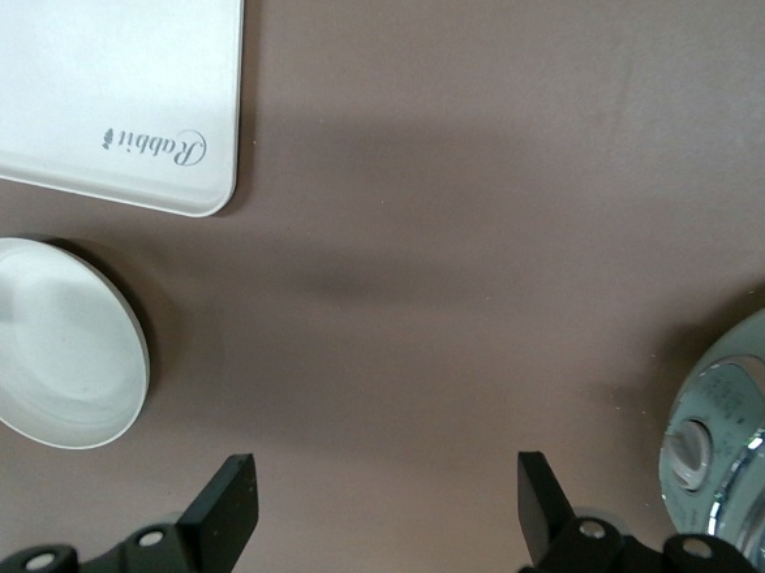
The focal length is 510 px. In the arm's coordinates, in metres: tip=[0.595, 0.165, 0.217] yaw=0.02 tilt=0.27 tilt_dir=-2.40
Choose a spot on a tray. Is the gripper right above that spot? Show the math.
Tray: pixel (117, 73)
Going straight down, the gripper lands at: (463, 279)
Gap right in the image ≈ -0.258 m
Gap up in the image ≈ 0.147 m
Image right, in the arm's axes = (cos(yaw), sin(yaw)) = (cos(0.02), sin(0.02)) = (1.000, 0.020)
Image up, in the arm's axes = (-sin(yaw), cos(yaw)) = (-0.020, 1.000)
Move = gap right × image right + gap up × image up = -0.258 × (1.000, 0.020) + 0.147 × (-0.020, 1.000) = (-0.261, 0.142) m
Goal = tip + move = (0.595, 0.165) + (-0.261, 0.142) = (0.334, 0.307) m
Length of the move = √((-0.261)² + 0.142²) = 0.297 m
Lined up (within 0.02 m)? 0.297 ≥ 0.02, so no
